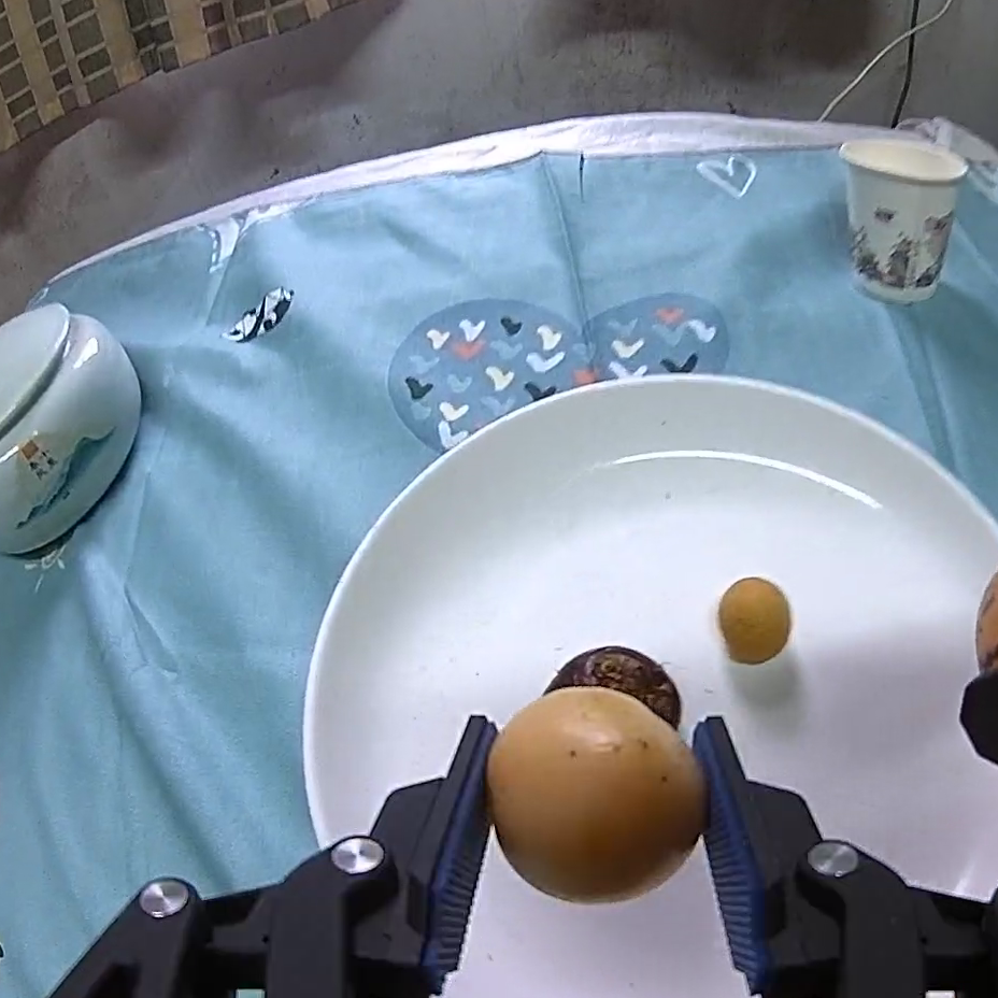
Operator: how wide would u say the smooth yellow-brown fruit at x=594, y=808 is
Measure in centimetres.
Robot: 3.4
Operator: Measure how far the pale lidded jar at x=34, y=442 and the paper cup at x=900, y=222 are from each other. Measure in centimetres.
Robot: 44.4
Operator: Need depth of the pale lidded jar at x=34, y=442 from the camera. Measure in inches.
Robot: 8.8
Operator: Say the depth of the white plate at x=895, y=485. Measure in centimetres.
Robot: 23.8
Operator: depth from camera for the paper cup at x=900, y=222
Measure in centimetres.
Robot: 28.7
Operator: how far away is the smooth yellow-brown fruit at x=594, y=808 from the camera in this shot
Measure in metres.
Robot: 0.092
